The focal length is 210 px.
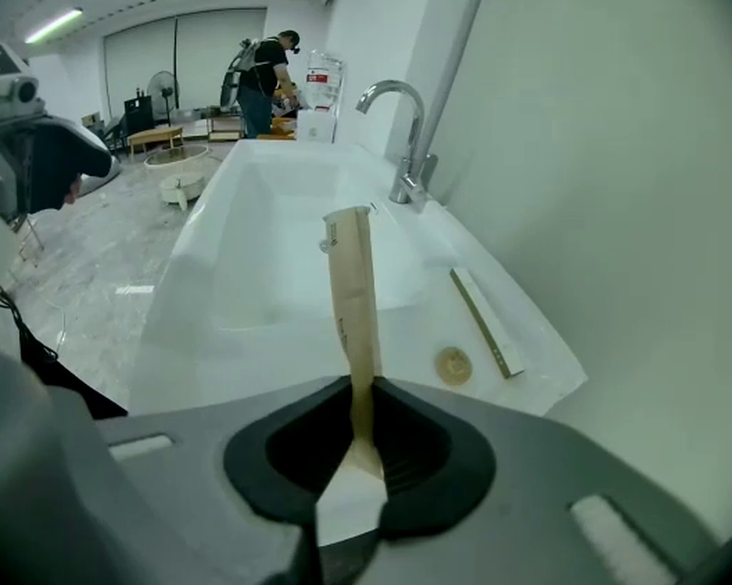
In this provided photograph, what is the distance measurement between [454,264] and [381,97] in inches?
27.06

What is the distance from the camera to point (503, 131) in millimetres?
355

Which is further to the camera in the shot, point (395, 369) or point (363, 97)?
point (363, 97)

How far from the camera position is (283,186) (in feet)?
2.00

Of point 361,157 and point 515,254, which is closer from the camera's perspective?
point 515,254

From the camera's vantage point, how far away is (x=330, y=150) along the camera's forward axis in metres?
0.68

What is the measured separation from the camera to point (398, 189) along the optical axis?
462 mm

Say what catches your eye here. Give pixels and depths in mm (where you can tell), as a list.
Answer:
- pale bar [488, 322]: 284 mm
- long flat tan strip [352, 301]
- white sink [266, 197]: 578 mm
- small round disc [454, 365]: 241 mm

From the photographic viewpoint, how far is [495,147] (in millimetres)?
390

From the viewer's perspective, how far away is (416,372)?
0.23 m

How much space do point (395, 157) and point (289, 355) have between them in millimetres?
707

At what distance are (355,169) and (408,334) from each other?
1.838 ft

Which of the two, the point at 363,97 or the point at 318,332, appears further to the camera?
the point at 363,97

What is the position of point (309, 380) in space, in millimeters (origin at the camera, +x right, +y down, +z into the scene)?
(-55, 87, 198)

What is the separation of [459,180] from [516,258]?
0.28 metres

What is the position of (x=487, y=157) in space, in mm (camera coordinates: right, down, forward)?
(303, -329, 421)

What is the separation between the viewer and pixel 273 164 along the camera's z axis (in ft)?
1.84

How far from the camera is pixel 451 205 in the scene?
0.58 m
